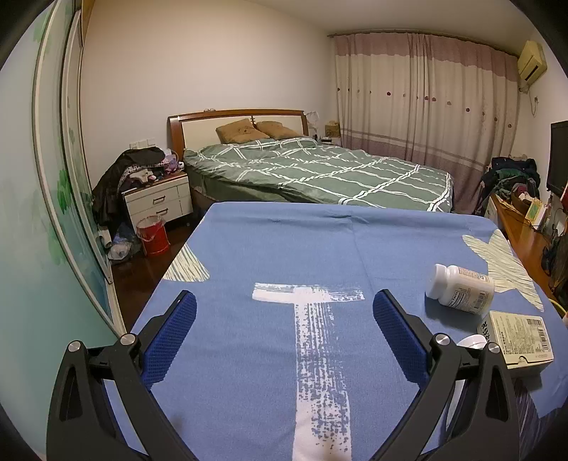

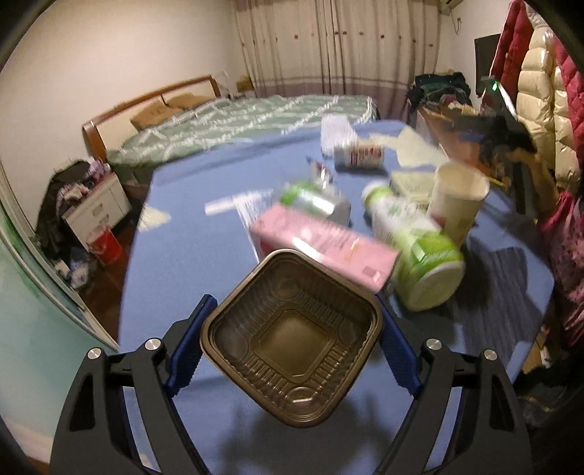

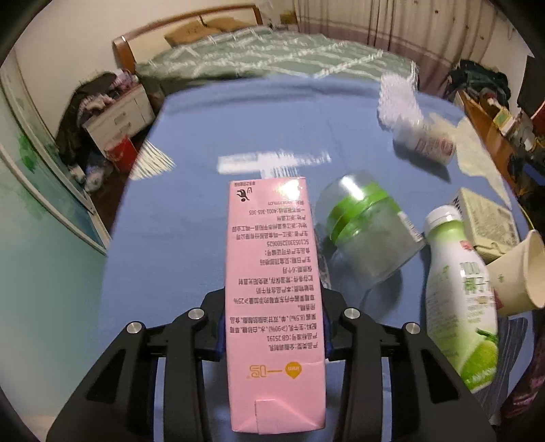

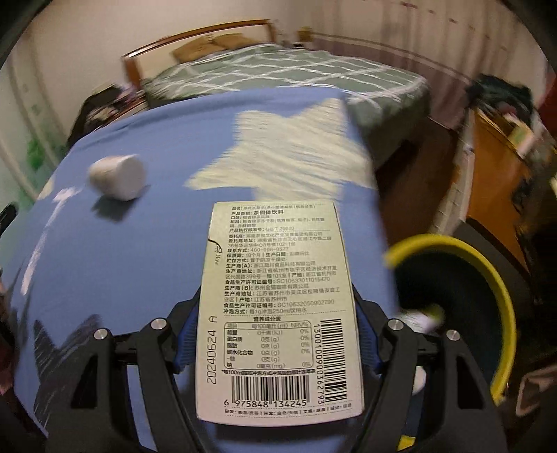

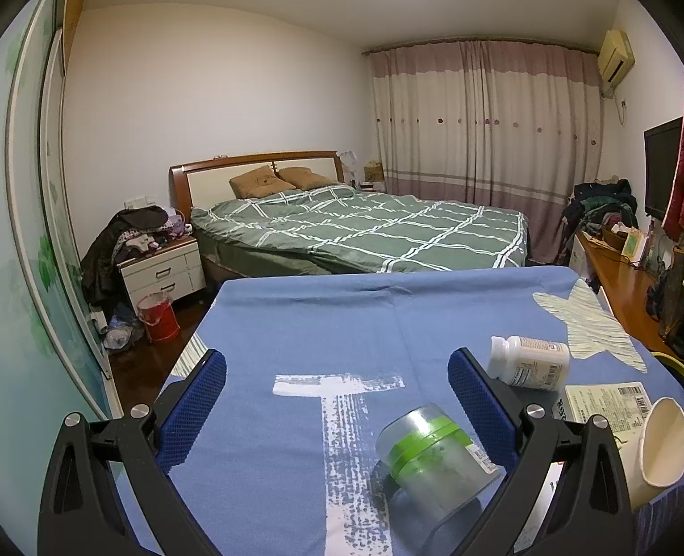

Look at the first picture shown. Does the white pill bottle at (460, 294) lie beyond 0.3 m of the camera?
nope

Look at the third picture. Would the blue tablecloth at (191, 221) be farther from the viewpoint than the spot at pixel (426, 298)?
yep

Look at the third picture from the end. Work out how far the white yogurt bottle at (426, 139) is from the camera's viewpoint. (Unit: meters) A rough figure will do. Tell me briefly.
0.2 m or so.

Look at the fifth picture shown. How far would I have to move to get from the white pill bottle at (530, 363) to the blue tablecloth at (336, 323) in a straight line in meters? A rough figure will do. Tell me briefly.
0.2 m or so.

